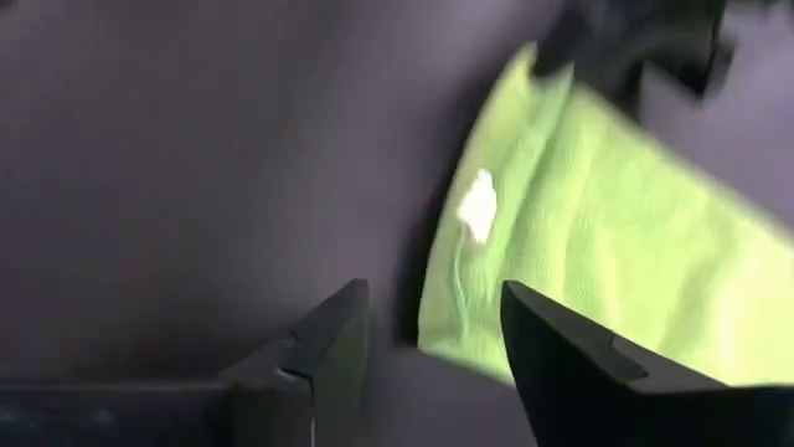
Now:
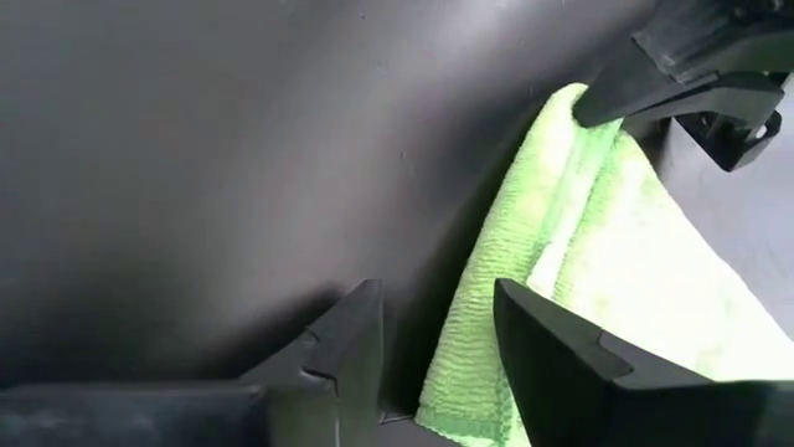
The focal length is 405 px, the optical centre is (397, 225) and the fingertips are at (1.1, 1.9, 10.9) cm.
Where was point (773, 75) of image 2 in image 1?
[706, 5]
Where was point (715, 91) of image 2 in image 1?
[649, 27]
